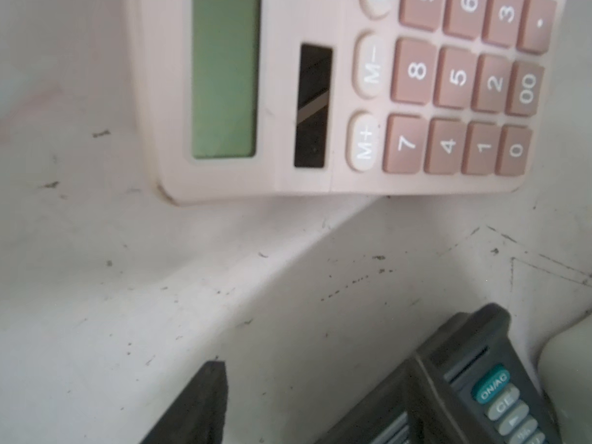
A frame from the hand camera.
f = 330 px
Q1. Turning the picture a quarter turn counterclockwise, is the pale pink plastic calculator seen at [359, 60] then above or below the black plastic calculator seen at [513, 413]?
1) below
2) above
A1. 1)

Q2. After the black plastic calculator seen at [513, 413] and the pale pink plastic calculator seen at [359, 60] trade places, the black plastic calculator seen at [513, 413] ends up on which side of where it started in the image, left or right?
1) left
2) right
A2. 1)

